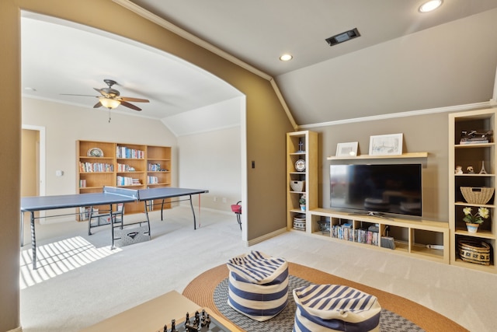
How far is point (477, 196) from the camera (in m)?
2.683
